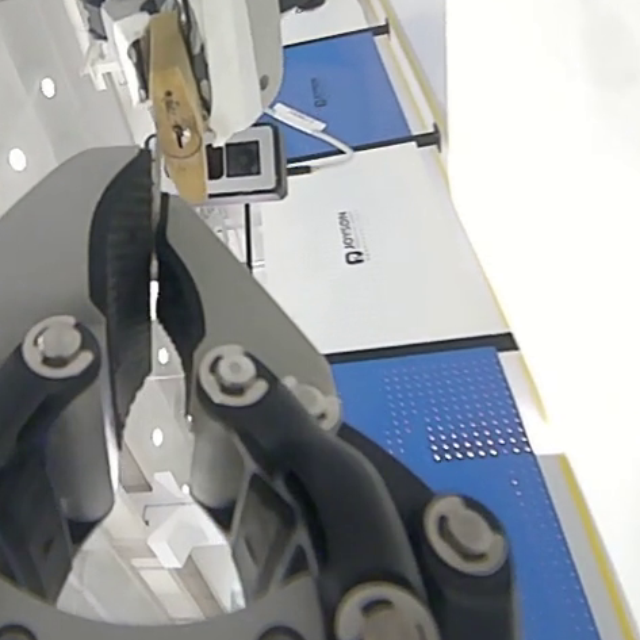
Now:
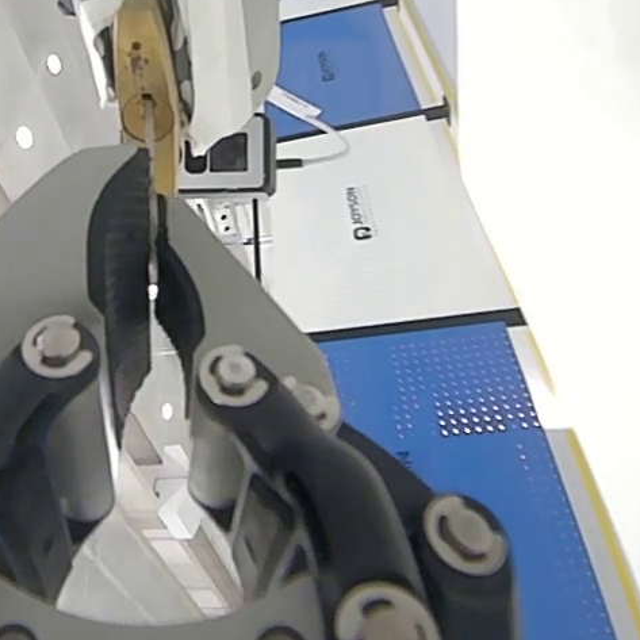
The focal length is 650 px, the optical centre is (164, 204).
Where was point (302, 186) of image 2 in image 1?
[295, 210]
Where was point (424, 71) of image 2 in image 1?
[414, 97]
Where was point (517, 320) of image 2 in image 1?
[508, 344]
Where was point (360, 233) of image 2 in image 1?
[352, 257]
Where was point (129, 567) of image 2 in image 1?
[116, 596]
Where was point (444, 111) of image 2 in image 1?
[434, 138]
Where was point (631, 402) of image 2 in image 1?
[607, 415]
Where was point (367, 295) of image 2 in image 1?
[356, 320]
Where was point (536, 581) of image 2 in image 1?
[526, 607]
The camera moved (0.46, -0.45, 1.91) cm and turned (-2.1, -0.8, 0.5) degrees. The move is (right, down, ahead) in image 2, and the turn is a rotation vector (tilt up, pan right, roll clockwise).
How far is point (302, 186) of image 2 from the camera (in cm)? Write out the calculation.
Match in image 1: (295, 210)
Lens distortion: small
With the camera's turn undone = (295, 210) rotated by (2.1, 0.8, -0.5) degrees = (304, 185)
Disparity in x = 304 − 302 = 2 px, too small to triangulate
Estimated depth ≈ 345.1 cm
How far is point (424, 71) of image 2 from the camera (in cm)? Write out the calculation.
Match in image 1: (414, 97)
Lens distortion: small
With the camera's turn undone = (414, 97) rotated by (2.1, 0.8, -0.5) degrees = (425, 69)
Disparity in y = 69 − 71 = -2 px, too small to triangulate
Estimated depth ≈ 389.8 cm
